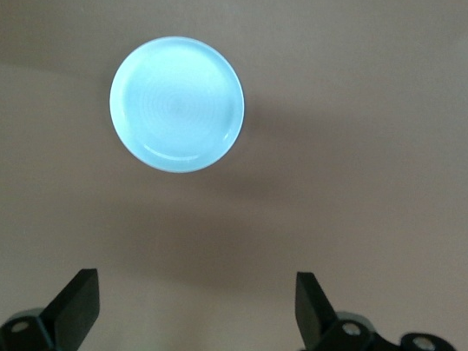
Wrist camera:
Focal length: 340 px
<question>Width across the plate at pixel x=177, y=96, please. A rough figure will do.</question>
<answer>About 19 centimeters.</answer>
